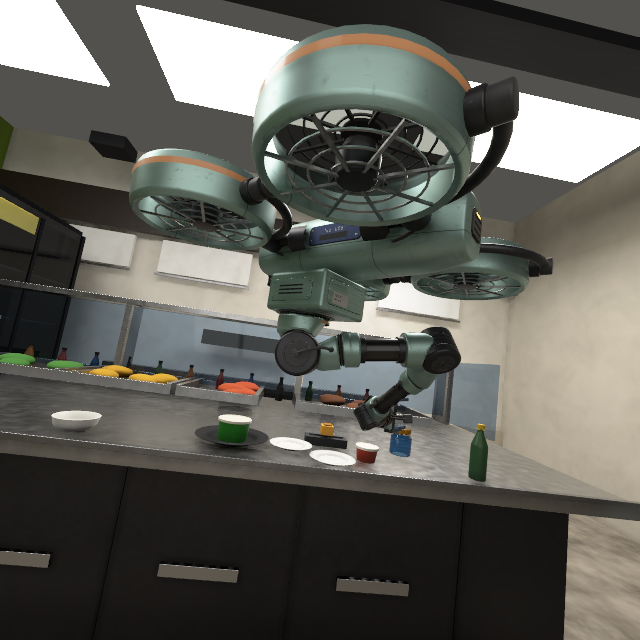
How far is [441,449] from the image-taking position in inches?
62.68

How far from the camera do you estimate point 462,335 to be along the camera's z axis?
199.81 inches

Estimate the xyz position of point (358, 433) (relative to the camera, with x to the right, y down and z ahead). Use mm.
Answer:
(204, 603, 1689)

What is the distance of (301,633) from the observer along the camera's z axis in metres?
1.088

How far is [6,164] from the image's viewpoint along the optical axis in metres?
4.634

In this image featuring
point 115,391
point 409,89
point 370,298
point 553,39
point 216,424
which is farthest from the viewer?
point 553,39

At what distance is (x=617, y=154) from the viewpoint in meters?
2.868

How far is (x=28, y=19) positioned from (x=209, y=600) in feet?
12.772

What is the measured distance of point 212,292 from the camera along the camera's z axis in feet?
15.555

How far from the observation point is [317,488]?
114.5 cm

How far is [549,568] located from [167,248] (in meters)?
5.035

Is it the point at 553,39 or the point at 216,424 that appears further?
the point at 553,39

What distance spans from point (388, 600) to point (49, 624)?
1.113 meters

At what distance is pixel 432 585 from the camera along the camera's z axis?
1150mm

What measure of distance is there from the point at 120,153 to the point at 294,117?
15.562 feet

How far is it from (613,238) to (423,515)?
418.9cm

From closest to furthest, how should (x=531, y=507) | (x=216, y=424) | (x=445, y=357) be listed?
(x=445, y=357), (x=531, y=507), (x=216, y=424)

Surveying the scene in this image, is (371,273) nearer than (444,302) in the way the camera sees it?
Yes

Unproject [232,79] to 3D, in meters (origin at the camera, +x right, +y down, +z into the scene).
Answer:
(-0.730, -2.006, 2.653)

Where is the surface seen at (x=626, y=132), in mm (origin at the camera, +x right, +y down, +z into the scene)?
(2526, -1545, 2622)

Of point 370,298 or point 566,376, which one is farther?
point 566,376

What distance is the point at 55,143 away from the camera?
4740 mm

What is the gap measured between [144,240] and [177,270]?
0.710 metres
